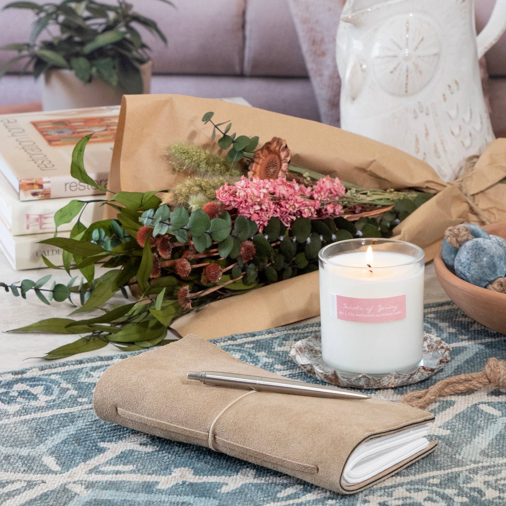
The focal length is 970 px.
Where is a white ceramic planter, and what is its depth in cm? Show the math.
Position in the image: (81, 91)
Endpoints: (42, 94), (150, 84)
Apparent size = √((150 − 42)² + (94 − 84)²) = 108 px
Actual size ≈ 16.1 cm
Depth = focal length × actual size / apparent size = 970 × 16.1 / 108 = 144.6 cm
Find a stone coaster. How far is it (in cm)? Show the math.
Position in the image: (396, 379)
Endpoints: (290, 356), (448, 362)
Apparent size = √((448 − 290)² + (362 − 356)²) = 158 px
Actual size ≈ 11.6 cm
Depth = focal length × actual size / apparent size = 970 × 11.6 / 158 = 71.2 cm
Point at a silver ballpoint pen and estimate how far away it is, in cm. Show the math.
Position in the image: (272, 384)
Endpoints: (188, 375), (369, 396)
Apparent size = √((369 − 188)² + (396 − 375)²) = 182 px
Actual size ≈ 11.7 cm
Depth = focal length × actual size / apparent size = 970 × 11.7 / 182 = 62.4 cm
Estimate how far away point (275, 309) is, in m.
0.818
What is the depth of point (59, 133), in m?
1.072
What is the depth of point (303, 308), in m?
0.826
